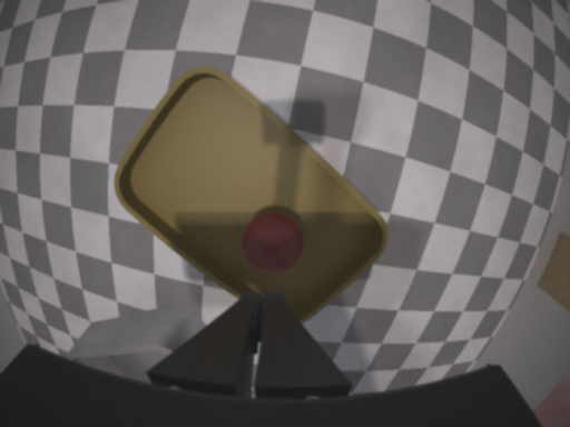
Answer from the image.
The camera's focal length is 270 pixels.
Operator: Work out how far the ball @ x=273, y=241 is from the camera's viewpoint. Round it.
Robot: 15 centimeters from the camera.
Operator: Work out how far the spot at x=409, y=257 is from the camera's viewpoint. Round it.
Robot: 20 centimeters from the camera.
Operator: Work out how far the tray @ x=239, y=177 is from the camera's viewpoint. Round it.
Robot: 18 centimeters from the camera.
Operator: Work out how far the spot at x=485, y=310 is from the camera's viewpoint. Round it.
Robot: 23 centimeters from the camera.
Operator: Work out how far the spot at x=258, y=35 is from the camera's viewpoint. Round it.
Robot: 15 centimeters from the camera.
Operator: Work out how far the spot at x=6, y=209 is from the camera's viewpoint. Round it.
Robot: 18 centimeters from the camera.
